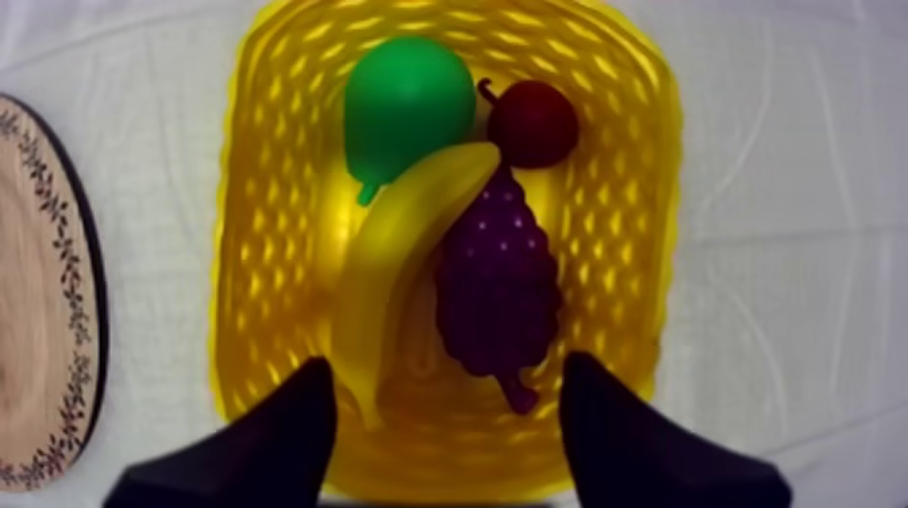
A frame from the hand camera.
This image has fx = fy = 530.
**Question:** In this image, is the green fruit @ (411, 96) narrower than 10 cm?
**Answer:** Yes

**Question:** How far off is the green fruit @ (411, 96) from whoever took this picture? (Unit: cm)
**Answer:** Approx. 22.6 cm

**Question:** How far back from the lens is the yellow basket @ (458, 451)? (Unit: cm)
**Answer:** Approx. 23.9 cm

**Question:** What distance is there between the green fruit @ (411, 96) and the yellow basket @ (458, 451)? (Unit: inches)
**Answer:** Approx. 6.6 in

